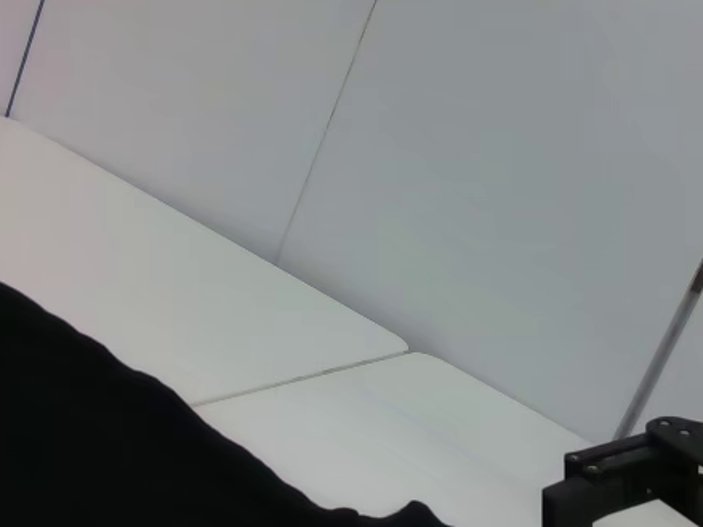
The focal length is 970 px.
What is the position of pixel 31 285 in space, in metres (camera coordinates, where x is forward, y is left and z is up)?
(0.679, 0.220, -0.015)

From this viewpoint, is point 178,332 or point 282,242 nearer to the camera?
point 178,332

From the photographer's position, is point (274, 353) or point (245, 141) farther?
point (245, 141)

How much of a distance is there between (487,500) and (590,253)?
0.957 ft

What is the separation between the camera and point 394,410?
2.363 ft

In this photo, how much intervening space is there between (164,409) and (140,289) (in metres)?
0.210

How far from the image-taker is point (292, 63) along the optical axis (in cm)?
95.3

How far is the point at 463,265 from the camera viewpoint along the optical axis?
0.892m

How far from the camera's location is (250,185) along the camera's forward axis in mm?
982

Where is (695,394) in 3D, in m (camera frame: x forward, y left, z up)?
(0.816, -0.288, -0.110)

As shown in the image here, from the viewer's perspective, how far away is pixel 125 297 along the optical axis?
0.728 metres

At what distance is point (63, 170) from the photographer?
39.20 inches

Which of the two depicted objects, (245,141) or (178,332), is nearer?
(178,332)

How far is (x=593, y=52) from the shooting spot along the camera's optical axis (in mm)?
832

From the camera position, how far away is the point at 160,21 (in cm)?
101.2

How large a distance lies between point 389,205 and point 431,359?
15.2 cm

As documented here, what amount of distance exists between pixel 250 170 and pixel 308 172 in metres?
0.065
